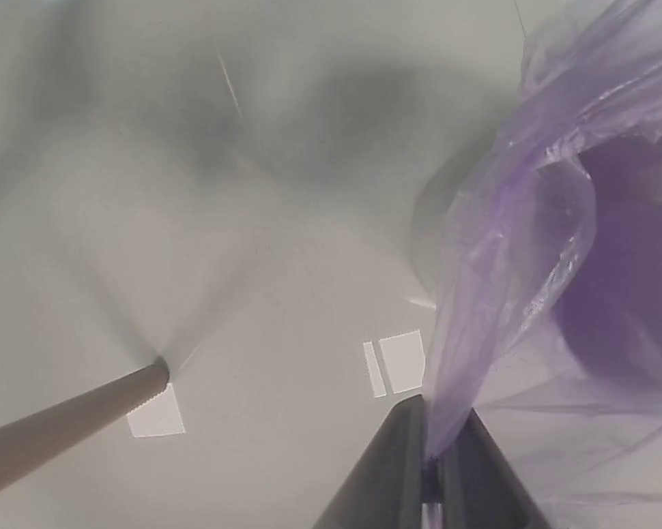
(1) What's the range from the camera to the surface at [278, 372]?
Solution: 344 mm.
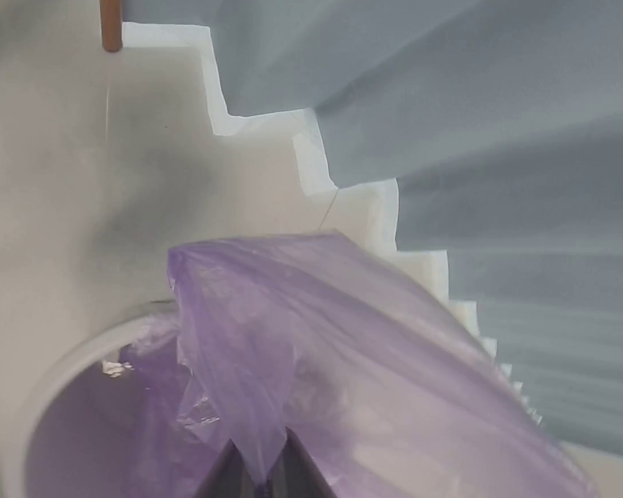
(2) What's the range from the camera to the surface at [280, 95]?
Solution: 349 mm.
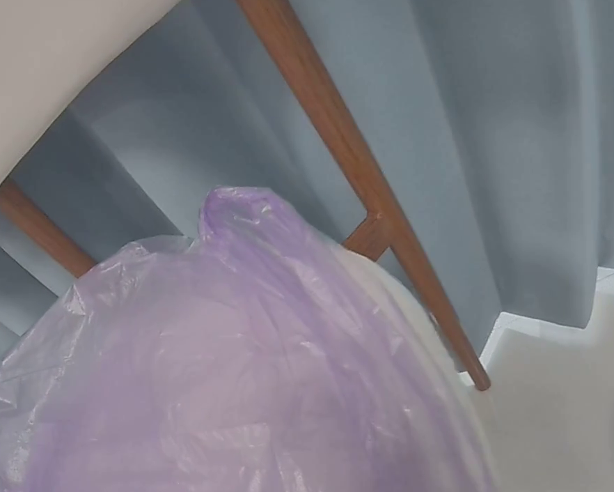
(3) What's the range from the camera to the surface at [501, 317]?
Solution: 586 mm.
